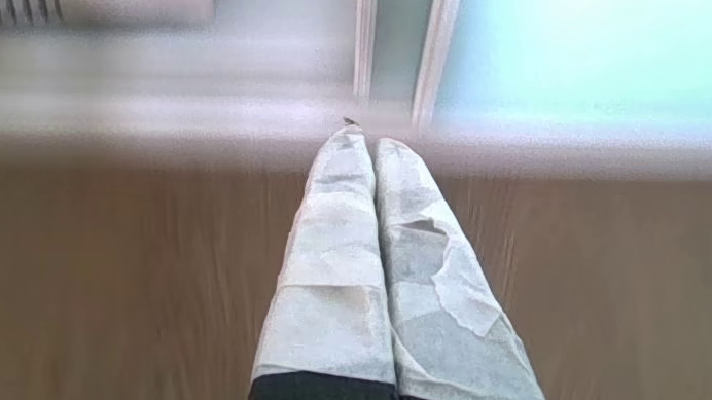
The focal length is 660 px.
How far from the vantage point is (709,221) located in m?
0.845

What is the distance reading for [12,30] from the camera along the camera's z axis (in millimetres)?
783

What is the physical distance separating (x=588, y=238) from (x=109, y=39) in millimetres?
645

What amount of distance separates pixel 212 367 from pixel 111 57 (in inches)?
16.01

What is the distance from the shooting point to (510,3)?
595 mm

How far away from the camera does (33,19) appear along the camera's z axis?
2.437 feet

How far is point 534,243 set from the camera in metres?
0.817

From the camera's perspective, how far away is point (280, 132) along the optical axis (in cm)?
79.6

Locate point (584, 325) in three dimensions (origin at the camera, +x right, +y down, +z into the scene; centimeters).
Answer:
(26.2, 14.4, 78.2)

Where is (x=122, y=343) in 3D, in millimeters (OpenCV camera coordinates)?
(-266, 164, 738)

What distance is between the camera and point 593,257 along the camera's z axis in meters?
0.815

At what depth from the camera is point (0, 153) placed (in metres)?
0.826

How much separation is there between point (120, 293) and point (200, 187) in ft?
0.530

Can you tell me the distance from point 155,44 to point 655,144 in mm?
624

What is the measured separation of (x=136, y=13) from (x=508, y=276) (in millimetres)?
526

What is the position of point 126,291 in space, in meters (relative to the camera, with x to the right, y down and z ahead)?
(-0.271, 0.108, 0.763)

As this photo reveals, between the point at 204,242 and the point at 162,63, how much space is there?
233 millimetres

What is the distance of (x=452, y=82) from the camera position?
70.3cm
